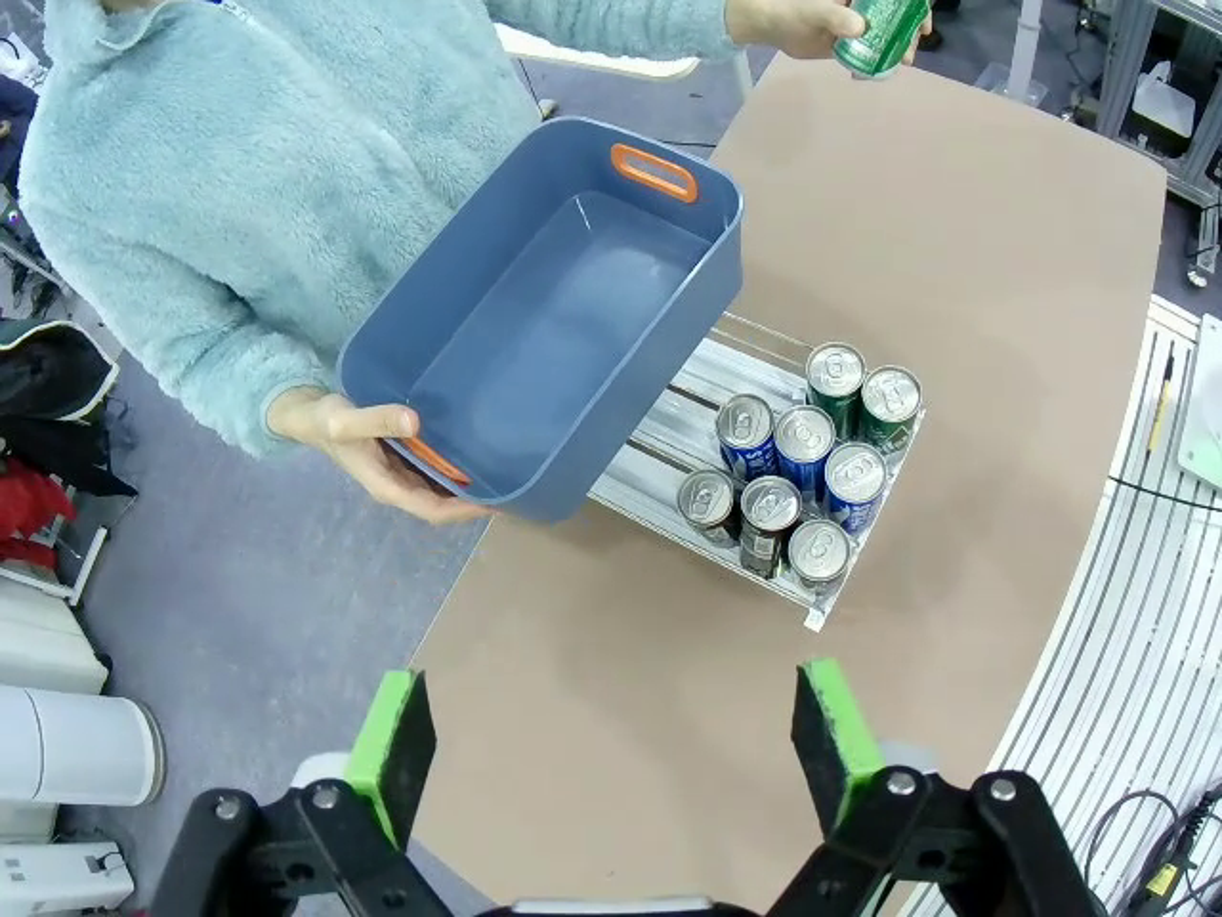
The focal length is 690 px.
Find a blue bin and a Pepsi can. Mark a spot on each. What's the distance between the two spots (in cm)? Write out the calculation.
Blue bin: at (548, 314), depth ≈ 59.8 cm
Pepsi can: at (745, 419), depth ≈ 58.3 cm
Offset across the image ≈ 19.5 cm
Depth offset = 59.8 - 58.3 = 1.5 cm
Distance = sqrt(offset across the image^2 + depth offset^2) = sqrt(19.5^2 + 1.5^2) = 19.6 cm
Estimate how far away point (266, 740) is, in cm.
176.7
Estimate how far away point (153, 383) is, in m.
2.44
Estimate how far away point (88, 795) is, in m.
1.51
